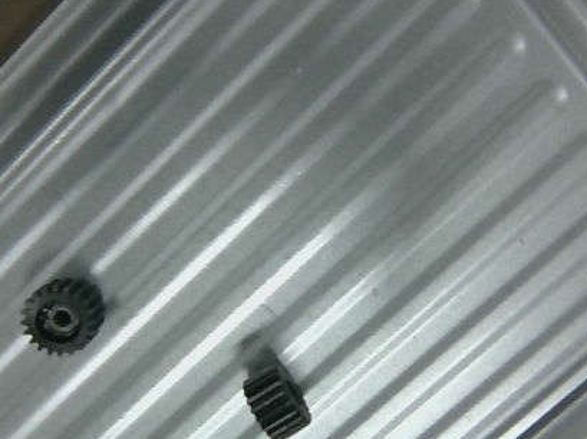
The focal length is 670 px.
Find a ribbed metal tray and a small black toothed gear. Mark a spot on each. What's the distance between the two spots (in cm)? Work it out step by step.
Ribbed metal tray: at (434, 164), depth ≈ 19.6 cm
Small black toothed gear: at (63, 312), depth ≈ 19.6 cm
Difference in the image plane ≈ 11.7 cm
Depth difference = 19.6 - 19.6 = 0.0 cm
Total distance = √(difference in the image plane² + depth difference²) = √(11.7² + 0.0²) = 11.7 cm
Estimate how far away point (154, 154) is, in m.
0.193
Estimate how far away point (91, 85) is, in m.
0.189
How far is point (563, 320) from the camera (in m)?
0.208
